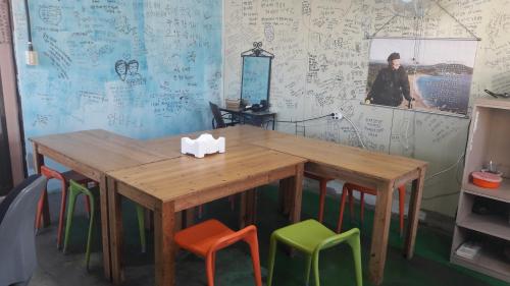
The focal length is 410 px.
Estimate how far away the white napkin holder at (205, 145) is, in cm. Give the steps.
Edges: (180, 149), (225, 141)
True size ≈ 31.4 cm
Size in the image = √((225 - 180)² + (149 - 141)²) = 46 px
Distance = focal length × true size / size in the image = 410 × 31.4 / 46 = 279.9 cm
